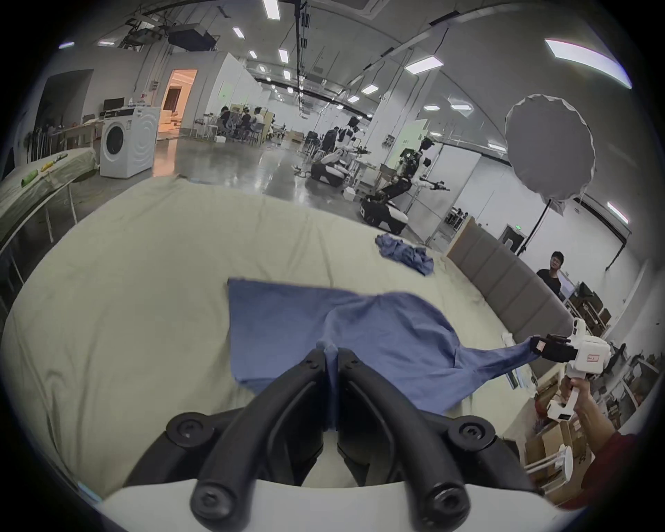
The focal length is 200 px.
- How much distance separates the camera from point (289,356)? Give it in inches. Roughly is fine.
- Approx. 12 inches.
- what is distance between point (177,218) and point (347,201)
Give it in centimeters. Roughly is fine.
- Approx. 317 centimeters.
